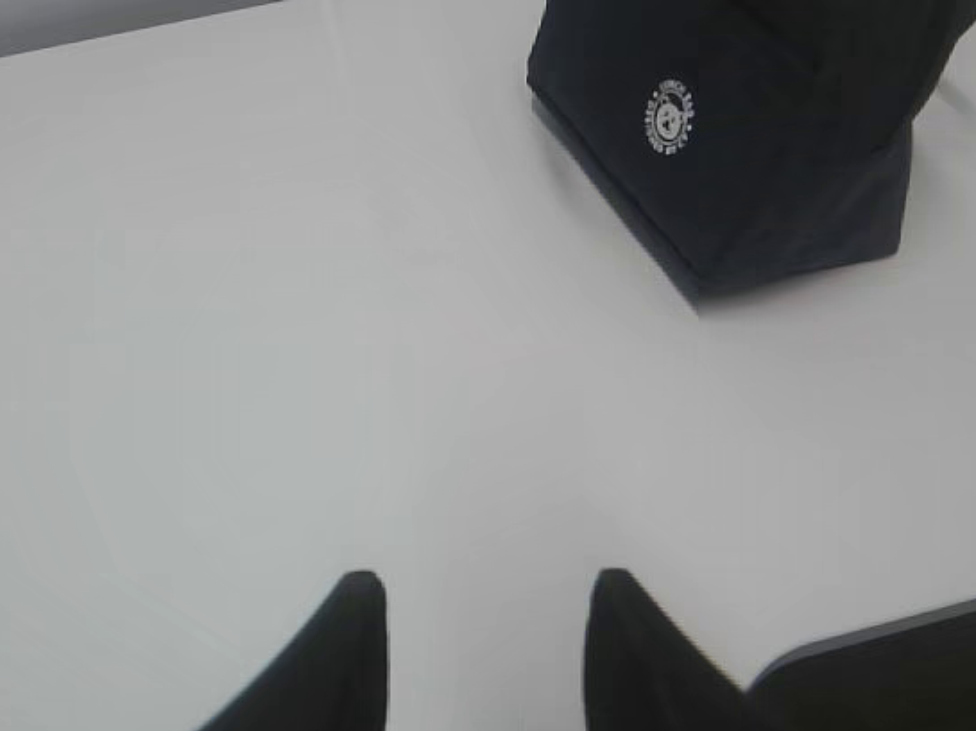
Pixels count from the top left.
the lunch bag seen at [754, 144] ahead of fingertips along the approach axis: 0.30 m
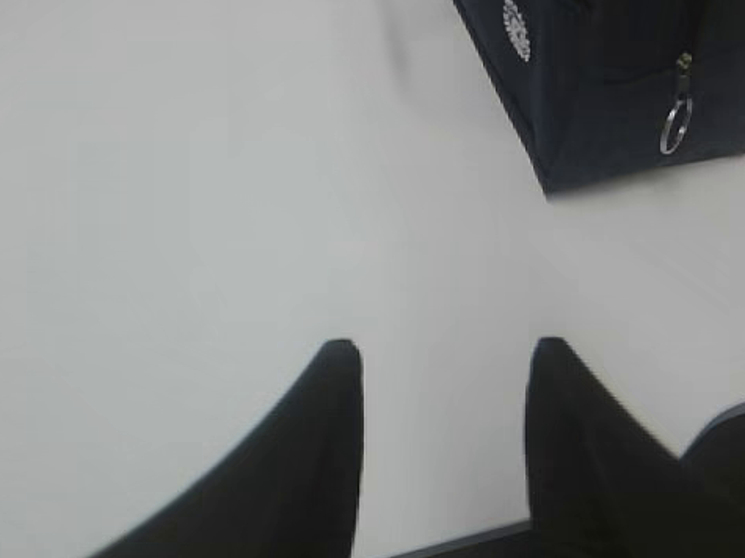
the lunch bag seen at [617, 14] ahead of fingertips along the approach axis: 0.23 m
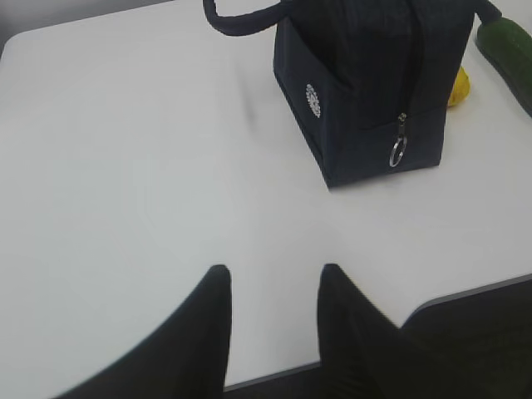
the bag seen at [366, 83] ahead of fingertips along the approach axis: 0.23 m
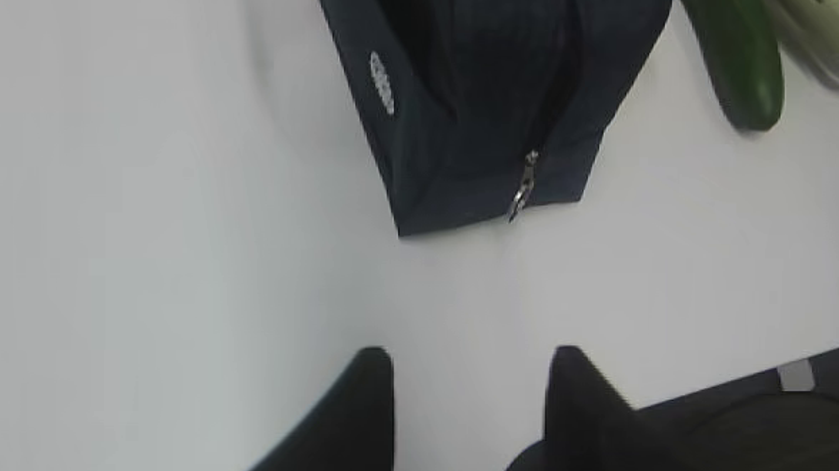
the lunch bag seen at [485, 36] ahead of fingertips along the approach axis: 0.18 m
